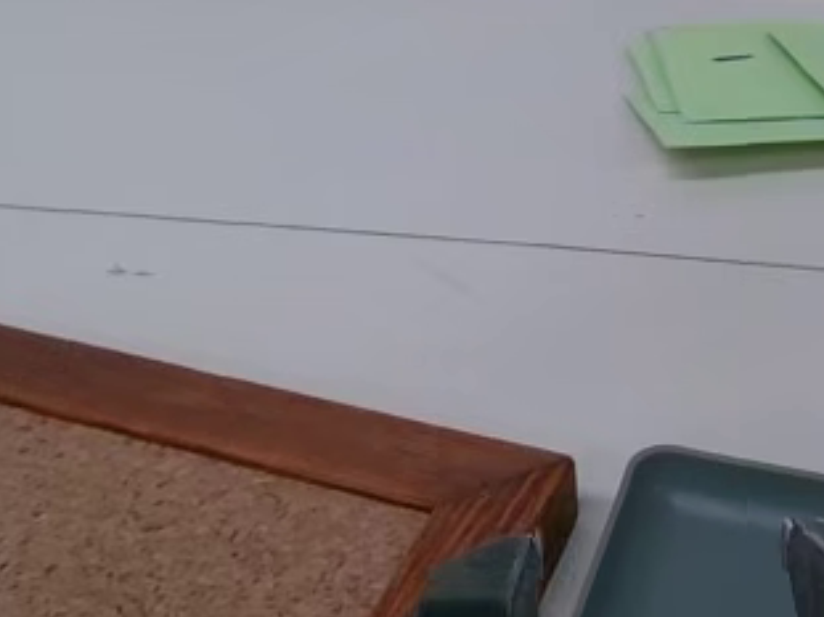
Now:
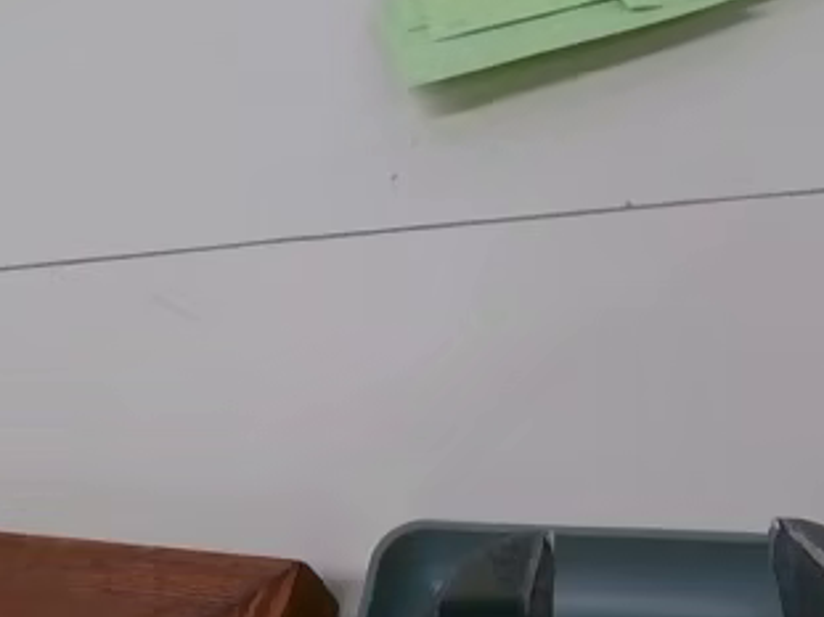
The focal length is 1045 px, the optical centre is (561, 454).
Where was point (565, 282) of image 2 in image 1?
[785, 312]
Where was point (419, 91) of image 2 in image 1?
[668, 155]
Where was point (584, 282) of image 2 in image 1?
[801, 315]
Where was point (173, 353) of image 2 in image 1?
[446, 308]
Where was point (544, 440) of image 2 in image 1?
[763, 420]
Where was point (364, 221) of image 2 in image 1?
[614, 242]
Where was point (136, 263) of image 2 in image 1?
[416, 240]
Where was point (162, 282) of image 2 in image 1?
[438, 257]
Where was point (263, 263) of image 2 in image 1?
[526, 258]
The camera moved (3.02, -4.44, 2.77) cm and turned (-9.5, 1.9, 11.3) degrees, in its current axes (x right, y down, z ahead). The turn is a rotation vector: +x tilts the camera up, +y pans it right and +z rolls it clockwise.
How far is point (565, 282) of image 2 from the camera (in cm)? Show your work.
Same point in image 1: (785, 312)
Lens distortion: small
With the camera's turn undone = (785, 312) rotated by (9.5, -1.9, -11.3) degrees = (707, 92)
Parallax in y = 92 - 282 = -190 px
Pixels from centre = 92 - 454 = -362 px
Depth = (focal length × move down - pixels from centre × move ahead) / parallax = (1045 × (-4.44) - (-362) × 2.77) / (-190) = (-4639.8 - (-1002.74)) / (-190) = -3637.06 / (-190) = 19.1 cm
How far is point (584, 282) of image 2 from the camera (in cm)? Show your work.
Same point in image 1: (801, 315)
Lens distortion: small
With the camera's turn undone = (801, 315) rotated by (9.5, -1.9, -11.3) degrees = (724, 92)
Parallax in y = 92 - 282 = -190 px
Pixels from centre = 92 - 454 = -362 px
Depth = (focal length × move down - pixels from centre × move ahead) / parallax = (1045 × (-4.44) - (-362) × 2.77) / (-190) = (-4639.8 - (-1002.74)) / (-190) = -3637.06 / (-190) = 19.1 cm
